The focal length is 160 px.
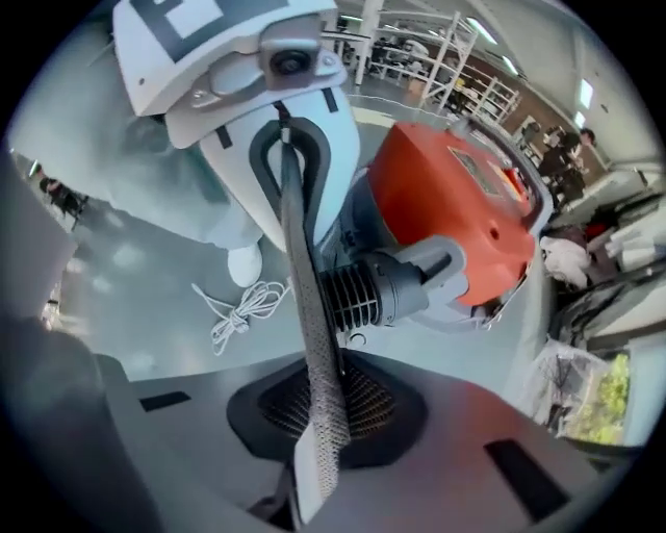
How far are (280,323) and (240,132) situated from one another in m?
0.476

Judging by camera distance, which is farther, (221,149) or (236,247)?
(236,247)

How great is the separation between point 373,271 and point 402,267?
0.033 metres

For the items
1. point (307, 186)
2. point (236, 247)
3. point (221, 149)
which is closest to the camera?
point (221, 149)

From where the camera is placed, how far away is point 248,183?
0.325ft

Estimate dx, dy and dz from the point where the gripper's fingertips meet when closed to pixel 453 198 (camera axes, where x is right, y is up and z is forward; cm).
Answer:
(9.4, 10.4, -1.4)

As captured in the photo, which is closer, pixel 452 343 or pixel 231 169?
pixel 231 169

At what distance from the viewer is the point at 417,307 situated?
5.30 inches

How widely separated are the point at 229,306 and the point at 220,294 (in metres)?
0.061

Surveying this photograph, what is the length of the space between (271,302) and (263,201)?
0.417 metres

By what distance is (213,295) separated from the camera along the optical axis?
1.579ft

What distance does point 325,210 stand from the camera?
5.08 inches

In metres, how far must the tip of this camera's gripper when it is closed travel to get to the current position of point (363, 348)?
0.417

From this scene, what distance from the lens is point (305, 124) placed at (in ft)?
0.311

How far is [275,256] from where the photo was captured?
0.513 metres

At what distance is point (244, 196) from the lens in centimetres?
10.2

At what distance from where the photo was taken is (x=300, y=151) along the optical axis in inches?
4.59

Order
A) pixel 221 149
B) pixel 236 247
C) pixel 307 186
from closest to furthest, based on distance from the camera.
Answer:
1. pixel 221 149
2. pixel 307 186
3. pixel 236 247

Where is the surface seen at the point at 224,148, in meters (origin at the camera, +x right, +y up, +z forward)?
(-0.076, 0.084, 0.081)

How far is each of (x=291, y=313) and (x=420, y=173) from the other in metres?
0.469

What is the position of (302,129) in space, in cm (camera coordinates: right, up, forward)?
(-2.4, 10.7, 9.7)

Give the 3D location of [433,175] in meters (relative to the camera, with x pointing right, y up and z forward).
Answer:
(0.077, 0.072, 0.099)

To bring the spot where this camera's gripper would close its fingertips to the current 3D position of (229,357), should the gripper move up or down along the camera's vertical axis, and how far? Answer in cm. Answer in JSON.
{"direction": "down", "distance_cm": 25.2}

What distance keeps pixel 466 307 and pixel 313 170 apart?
220 mm

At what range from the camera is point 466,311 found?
15.2 centimetres

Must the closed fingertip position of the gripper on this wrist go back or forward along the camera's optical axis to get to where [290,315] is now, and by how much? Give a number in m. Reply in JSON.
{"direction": "forward", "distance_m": 0.363}

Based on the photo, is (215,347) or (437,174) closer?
(437,174)
